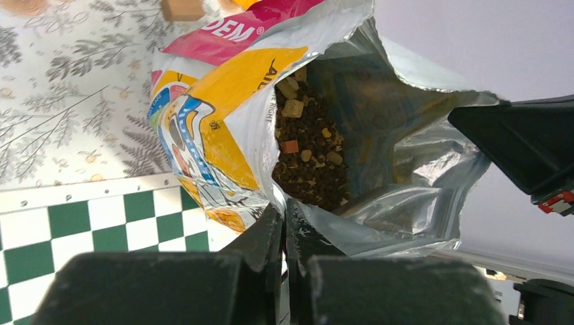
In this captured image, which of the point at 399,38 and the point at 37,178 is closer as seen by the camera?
the point at 37,178

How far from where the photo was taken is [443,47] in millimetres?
566

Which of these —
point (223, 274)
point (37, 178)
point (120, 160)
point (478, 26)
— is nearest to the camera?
point (223, 274)

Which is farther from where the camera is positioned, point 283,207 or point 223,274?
point 283,207

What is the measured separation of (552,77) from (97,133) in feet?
2.314

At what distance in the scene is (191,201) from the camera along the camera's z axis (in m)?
0.428

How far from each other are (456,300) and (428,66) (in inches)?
7.71

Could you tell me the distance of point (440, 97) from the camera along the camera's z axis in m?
0.228

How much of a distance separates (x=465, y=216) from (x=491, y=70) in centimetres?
37.5

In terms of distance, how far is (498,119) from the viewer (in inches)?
8.33

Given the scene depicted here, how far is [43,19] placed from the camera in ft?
1.013

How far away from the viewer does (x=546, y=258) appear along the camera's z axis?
2.206ft

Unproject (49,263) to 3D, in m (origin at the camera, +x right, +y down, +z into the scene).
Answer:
(-0.261, 0.107, 0.314)

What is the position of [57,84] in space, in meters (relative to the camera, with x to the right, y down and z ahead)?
(-0.254, -0.089, 0.317)

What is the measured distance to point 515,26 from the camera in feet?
1.594

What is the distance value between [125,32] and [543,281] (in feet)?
2.123

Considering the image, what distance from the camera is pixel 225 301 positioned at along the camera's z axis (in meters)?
0.032
